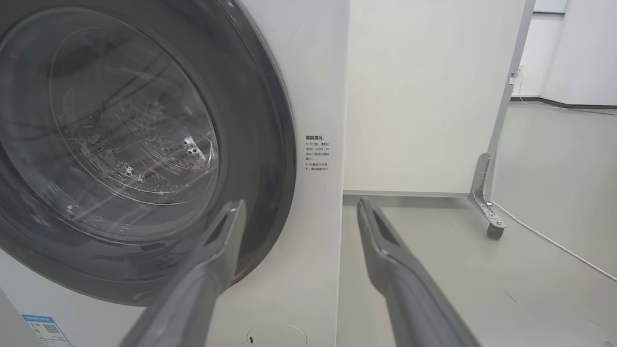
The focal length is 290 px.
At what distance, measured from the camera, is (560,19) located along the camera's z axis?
9.464 ft

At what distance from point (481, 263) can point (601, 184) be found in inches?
37.78

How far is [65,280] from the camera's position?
413 millimetres

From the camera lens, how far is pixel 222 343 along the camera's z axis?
0.504 meters

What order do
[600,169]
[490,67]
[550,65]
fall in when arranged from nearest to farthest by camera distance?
[490,67], [600,169], [550,65]

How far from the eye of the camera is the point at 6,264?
0.442m

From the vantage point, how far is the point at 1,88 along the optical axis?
35.0 centimetres

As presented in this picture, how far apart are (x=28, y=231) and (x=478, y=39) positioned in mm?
1126

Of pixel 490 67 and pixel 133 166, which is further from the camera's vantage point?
pixel 490 67

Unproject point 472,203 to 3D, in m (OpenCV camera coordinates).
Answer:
(0.611, 0.110, 1.037)

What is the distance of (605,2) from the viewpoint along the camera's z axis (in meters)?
2.500

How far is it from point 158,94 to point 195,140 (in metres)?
0.070

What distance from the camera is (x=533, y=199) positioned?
3.761ft

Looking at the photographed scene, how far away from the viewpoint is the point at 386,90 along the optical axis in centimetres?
90.0

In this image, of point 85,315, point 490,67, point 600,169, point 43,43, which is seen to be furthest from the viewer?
point 600,169

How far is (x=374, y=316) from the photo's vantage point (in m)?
0.643

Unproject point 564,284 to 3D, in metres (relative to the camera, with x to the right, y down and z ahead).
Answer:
(0.689, 0.296, 0.707)

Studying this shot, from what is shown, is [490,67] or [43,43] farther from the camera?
[490,67]

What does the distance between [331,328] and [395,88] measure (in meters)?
0.715

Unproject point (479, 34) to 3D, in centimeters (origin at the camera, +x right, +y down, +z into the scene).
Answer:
(50.0, -40.5, 84.8)

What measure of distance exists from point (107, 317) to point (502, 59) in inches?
47.17

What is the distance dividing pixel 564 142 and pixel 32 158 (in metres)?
2.538
